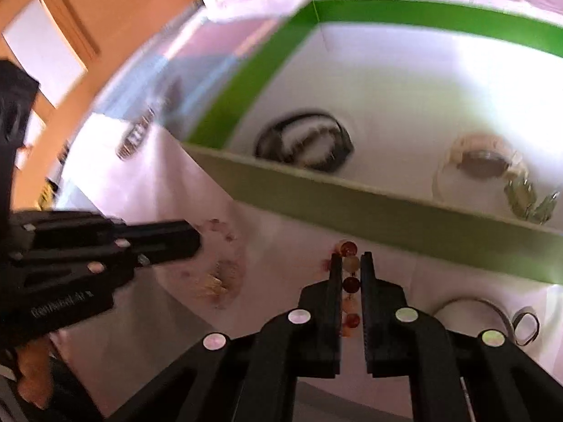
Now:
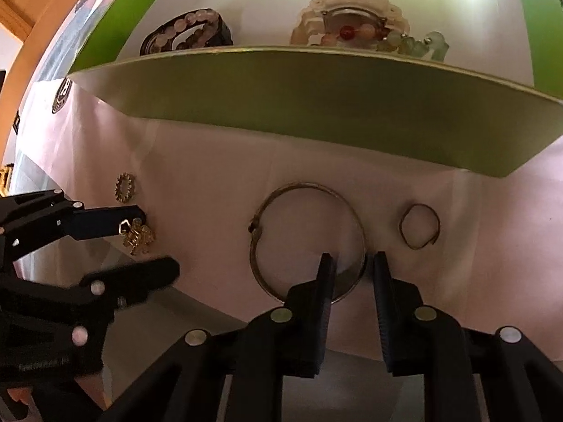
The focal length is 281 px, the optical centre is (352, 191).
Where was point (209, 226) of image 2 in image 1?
hidden
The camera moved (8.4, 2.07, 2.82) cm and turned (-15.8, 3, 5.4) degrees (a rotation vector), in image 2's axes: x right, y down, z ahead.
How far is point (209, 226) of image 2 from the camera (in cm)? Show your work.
Same point in image 1: hidden, so can't triangulate
Estimated depth ≈ 15.4 cm
